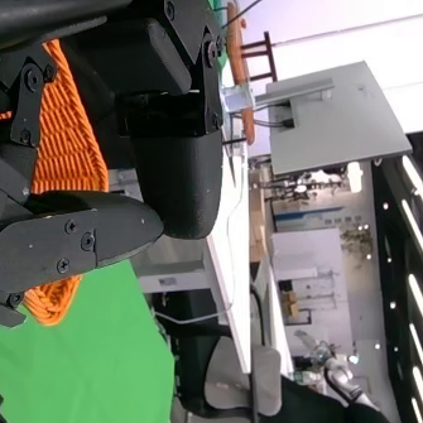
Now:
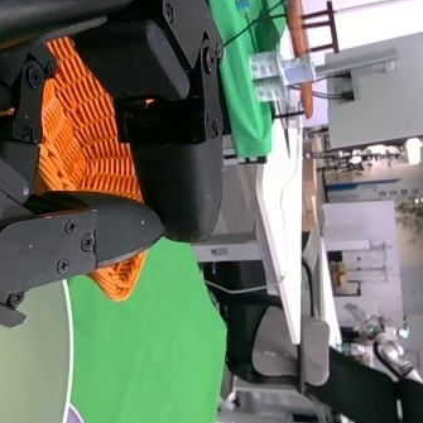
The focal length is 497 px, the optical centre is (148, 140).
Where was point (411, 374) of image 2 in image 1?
[360, 398]
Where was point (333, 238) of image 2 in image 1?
[283, 267]
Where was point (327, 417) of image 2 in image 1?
out of view
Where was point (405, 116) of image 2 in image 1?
[343, 142]
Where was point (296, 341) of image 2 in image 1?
[246, 370]
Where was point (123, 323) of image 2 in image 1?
[61, 354]
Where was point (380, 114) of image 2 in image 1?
[319, 140]
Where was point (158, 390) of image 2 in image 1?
out of view
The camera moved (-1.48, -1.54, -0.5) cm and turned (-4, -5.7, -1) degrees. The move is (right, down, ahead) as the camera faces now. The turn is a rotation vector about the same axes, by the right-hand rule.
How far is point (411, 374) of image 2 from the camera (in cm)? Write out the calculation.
In image 1: (360, 398)
Lens distortion: too large to triangulate
Estimated depth: about 186.6 cm
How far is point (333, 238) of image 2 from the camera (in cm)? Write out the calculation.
In image 1: (283, 267)
Lens distortion: small
With the camera's turn undone = (283, 267) rotated by (4, 5.7, 1) degrees = (333, 237)
Disparity in y = 237 - 238 = -1 px, too small to triangulate
Estimated depth: about 488.3 cm
